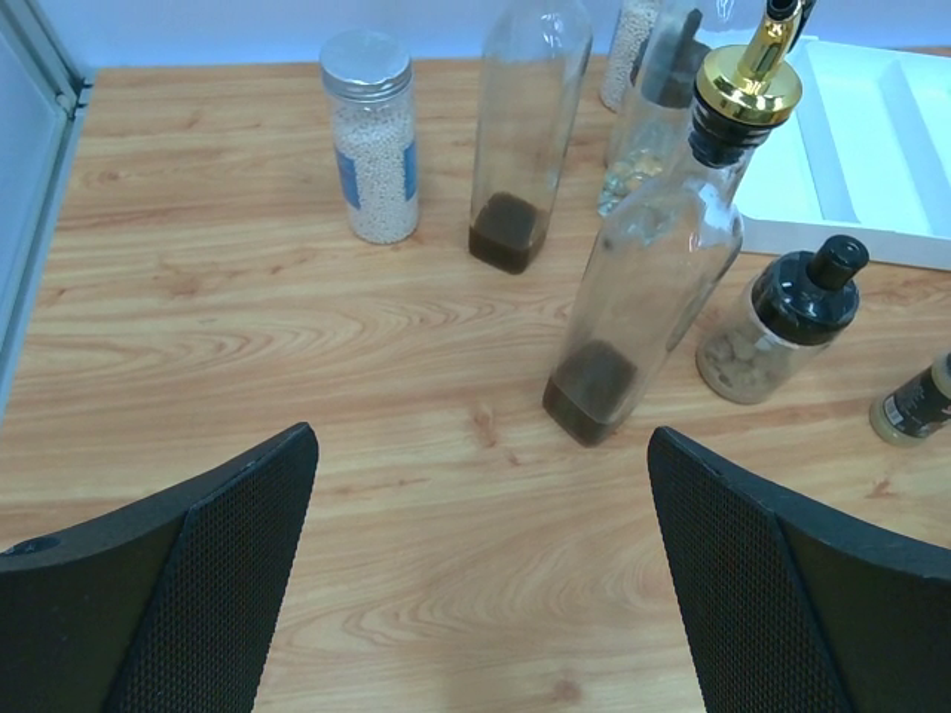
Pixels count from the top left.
Question: The silver-lidded jar — real length?
Answer: About 0.155 m

Question: How wide must the gripper open to fit around the silver-lidded jar?
Answer: About 0.055 m

Question: Tell me the distance from the viewpoint to the silver-lidded jar.
Answer: About 0.392 m

